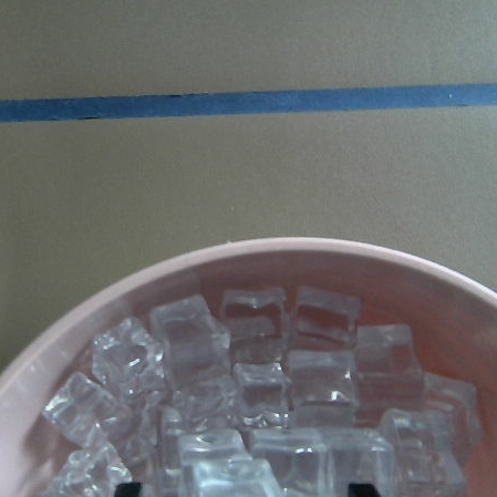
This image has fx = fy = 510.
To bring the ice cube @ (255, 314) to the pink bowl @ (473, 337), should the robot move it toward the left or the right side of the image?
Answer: right
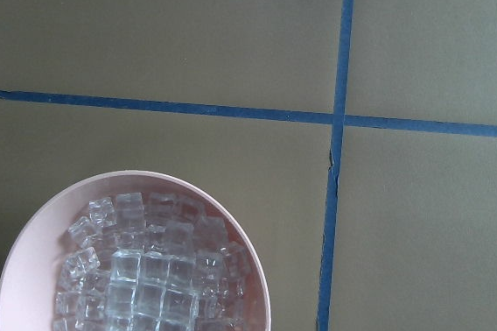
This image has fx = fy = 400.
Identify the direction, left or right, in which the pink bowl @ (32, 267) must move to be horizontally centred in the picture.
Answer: right
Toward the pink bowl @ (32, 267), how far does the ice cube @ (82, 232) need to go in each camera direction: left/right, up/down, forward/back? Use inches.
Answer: 1.3 in left / 0.9 in down / 0.8 in back
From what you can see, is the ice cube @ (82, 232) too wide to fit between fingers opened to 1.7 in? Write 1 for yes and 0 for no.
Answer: 0
